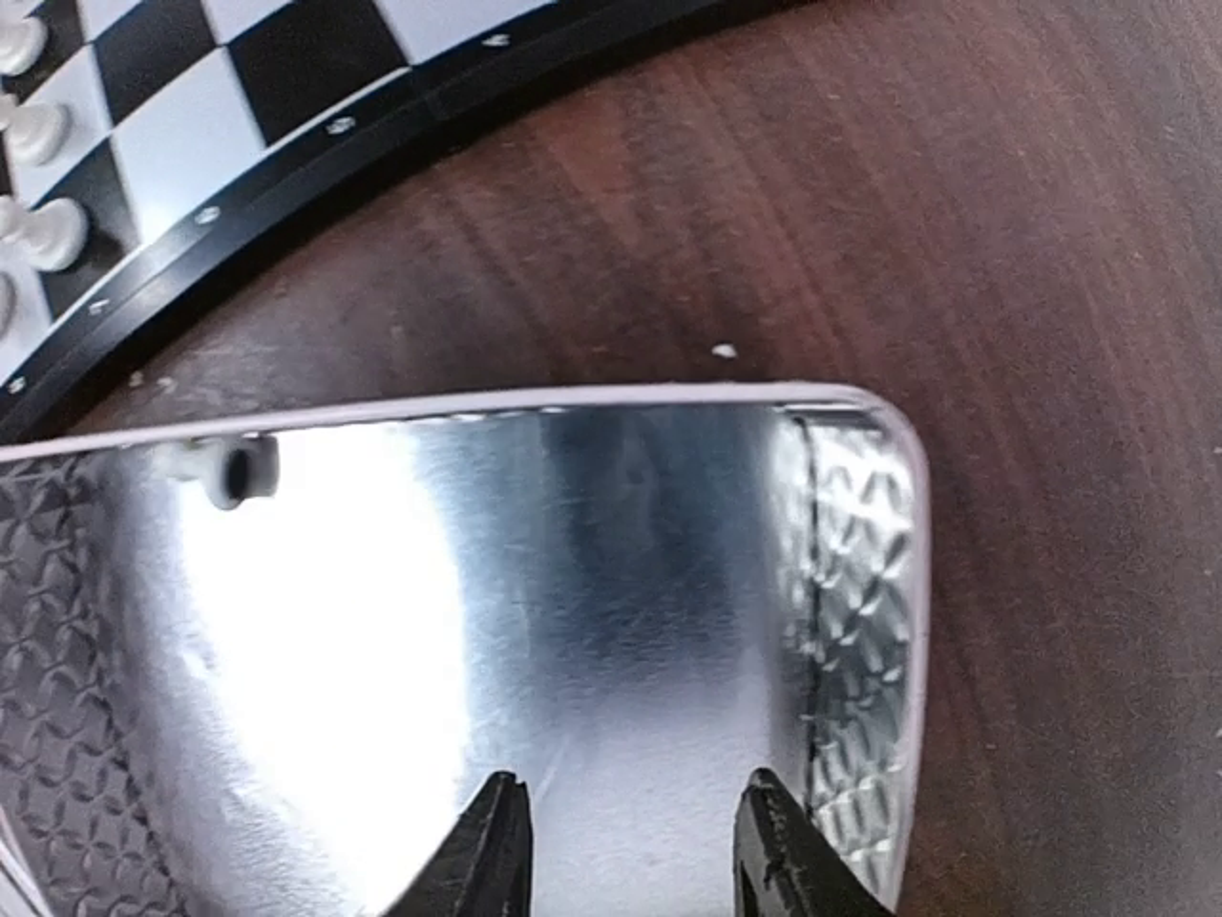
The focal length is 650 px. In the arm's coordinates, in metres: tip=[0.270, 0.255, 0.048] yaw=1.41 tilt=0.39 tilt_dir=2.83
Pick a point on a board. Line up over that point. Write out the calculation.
Board: at (222, 113)
Going straight down, the gripper lands at: (620, 714)
Error right in the image ≈ -0.078 m
Error up in the image ≈ 0.124 m
Image right, in the arm's axes = (cos(yaw), sin(yaw)) = (cos(1.41), sin(1.41)) = (0.160, 0.987)
Image up, in the arm's axes = (-sin(yaw), cos(yaw)) = (-0.987, 0.160)
Move = error right * image right + error up * image up = -0.078 * (0.160, 0.987) + 0.124 * (-0.987, 0.160) = (-0.135, -0.057) m
Goal = tip + move = (0.270, 0.255) + (-0.135, -0.057) = (0.135, 0.198) m
Distance to move = sqrt((-0.135)^2 + (-0.057)^2) = 0.147 m
Lined up to begin with (within 0.02 m)? 0.147 >= 0.02, so no
